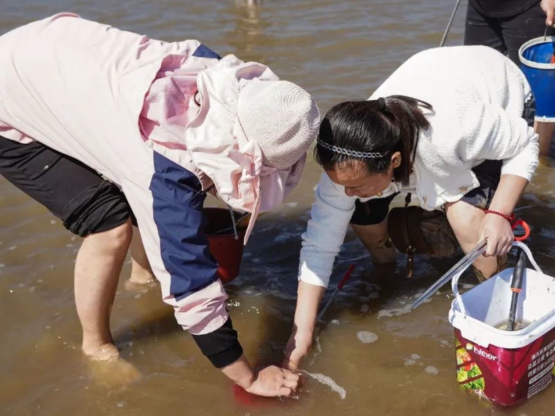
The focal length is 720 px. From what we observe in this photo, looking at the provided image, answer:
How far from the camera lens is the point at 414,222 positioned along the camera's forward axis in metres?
3.08

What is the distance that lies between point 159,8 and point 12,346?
4753 millimetres

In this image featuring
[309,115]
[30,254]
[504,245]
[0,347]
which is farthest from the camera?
[30,254]

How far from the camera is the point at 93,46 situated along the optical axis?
240cm

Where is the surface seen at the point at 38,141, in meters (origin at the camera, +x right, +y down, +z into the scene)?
(-0.85, -0.24, 2.60)

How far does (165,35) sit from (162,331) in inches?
154

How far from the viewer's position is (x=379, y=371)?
2759 millimetres

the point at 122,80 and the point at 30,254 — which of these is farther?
the point at 30,254

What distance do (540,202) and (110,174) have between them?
94.2 inches

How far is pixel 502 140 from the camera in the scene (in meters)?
2.57

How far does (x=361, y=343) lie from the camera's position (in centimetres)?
294

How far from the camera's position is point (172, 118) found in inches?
87.1

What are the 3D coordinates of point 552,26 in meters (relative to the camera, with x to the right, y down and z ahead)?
(1.48, -0.98, 3.85)

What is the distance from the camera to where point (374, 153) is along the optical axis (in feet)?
7.69

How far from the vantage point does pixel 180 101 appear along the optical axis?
227 cm

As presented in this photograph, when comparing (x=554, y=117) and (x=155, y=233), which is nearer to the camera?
(x=155, y=233)

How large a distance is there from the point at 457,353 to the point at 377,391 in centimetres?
37

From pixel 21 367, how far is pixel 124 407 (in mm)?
517

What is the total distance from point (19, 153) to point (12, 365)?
889 mm

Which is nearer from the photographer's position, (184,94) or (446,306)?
(184,94)

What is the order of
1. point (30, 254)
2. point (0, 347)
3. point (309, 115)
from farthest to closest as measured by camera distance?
point (30, 254) > point (0, 347) > point (309, 115)

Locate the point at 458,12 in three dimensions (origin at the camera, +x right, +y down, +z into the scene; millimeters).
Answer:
(1617, -1755, 6412)

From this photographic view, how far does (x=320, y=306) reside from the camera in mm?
3178
